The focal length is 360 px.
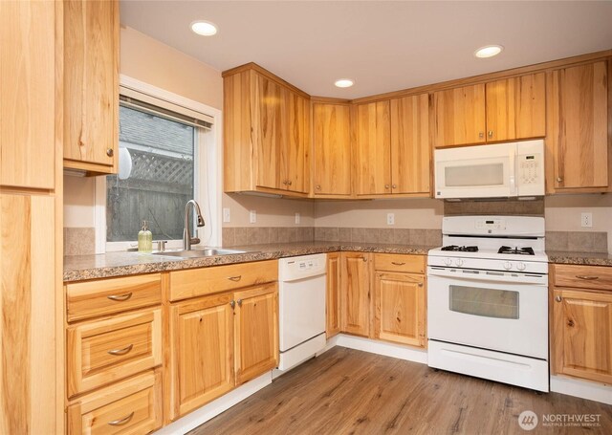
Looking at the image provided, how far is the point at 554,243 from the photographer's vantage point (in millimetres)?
2693

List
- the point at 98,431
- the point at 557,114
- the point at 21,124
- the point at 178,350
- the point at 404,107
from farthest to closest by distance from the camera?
the point at 404,107
the point at 557,114
the point at 178,350
the point at 98,431
the point at 21,124

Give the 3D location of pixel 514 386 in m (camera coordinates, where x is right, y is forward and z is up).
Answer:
(1.38, 2.35, -1.12)

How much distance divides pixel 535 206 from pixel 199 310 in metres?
2.58

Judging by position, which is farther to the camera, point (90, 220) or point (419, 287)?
point (419, 287)

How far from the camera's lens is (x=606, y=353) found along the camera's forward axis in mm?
2086

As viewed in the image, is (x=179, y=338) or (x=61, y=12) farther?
(x=179, y=338)

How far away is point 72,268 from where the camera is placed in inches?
54.1

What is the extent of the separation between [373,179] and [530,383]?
6.12ft

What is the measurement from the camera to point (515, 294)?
7.61ft

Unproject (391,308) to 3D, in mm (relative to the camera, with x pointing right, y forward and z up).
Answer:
(676, 2805, -717)

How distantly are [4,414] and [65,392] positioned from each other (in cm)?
19

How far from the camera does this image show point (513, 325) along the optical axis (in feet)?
7.62

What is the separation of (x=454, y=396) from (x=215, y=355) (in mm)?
1512

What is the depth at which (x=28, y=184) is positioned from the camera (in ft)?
3.99

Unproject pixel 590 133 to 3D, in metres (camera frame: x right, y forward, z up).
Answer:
(1.91, 2.39, 0.57)

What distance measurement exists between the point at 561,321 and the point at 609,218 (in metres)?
0.93

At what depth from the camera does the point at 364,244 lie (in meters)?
3.25

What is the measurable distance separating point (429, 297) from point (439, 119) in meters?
1.42

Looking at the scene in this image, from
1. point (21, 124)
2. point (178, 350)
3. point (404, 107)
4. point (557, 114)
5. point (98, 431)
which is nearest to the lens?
point (21, 124)

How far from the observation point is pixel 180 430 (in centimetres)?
182

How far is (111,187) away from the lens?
7.06 ft

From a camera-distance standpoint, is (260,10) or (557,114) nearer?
(260,10)
